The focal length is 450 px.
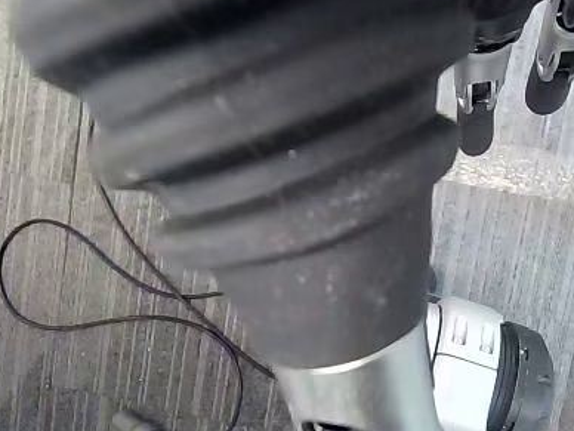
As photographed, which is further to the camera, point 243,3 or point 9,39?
point 9,39

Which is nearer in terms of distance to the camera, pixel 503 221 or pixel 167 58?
pixel 167 58

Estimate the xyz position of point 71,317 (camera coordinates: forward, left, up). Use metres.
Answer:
(0.654, 0.293, -0.144)

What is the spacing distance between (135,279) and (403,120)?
64.0 centimetres

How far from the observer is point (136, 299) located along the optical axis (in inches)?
25.34

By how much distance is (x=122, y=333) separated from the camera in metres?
0.64

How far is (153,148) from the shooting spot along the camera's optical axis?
0.06 metres

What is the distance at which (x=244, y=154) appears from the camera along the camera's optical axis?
55 millimetres

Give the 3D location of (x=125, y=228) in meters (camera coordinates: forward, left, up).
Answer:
(0.662, 0.221, -0.021)

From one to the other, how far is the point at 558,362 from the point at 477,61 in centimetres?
53.5

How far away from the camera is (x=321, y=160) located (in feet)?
0.18

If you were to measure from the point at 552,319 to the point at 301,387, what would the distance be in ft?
1.94

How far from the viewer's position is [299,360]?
67mm

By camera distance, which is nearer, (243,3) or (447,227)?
(243,3)

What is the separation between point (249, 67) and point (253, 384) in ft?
2.01

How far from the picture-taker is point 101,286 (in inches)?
25.80

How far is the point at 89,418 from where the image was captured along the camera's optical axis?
2.096 ft

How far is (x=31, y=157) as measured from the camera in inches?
27.34

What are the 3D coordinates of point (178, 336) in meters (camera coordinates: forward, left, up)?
(0.626, 0.147, -0.168)

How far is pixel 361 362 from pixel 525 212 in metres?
0.56

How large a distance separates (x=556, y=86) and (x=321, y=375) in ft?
0.51
